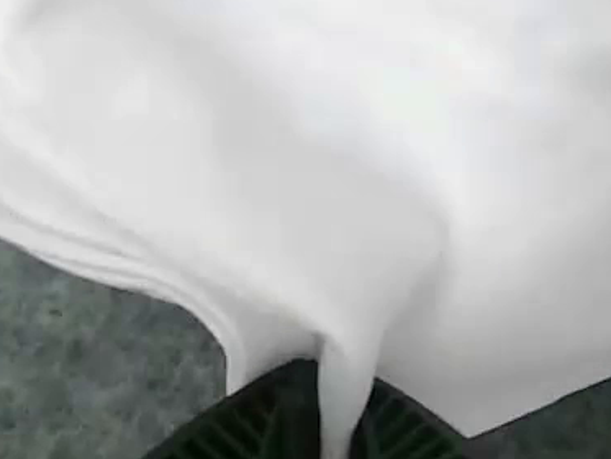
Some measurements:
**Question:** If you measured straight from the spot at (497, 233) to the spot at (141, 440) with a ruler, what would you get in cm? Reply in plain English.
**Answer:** They're about 7.3 cm apart.

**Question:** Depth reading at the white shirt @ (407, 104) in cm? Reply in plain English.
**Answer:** 11.8 cm, roughly.

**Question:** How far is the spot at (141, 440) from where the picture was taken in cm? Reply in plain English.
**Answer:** The depth is 13.4 cm.

